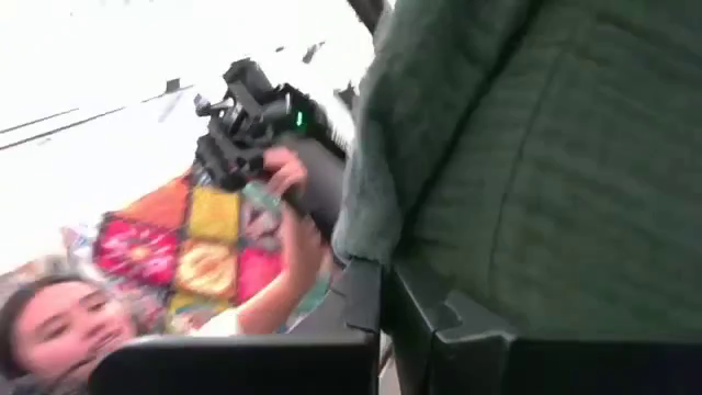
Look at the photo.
The distance between the lens and the spot at (652, 284) is 3.6 in.
The segment joining the spot at (421, 374) and the spot at (406, 169) has a length of 2.2 in.
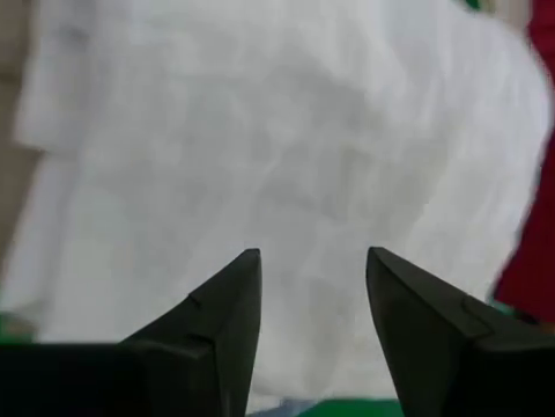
The distance between the lens and the spot at (473, 317) is 2.6 in.
The segment joining the spot at (146, 337) and the spot at (416, 386) has a length of 2.2 in.
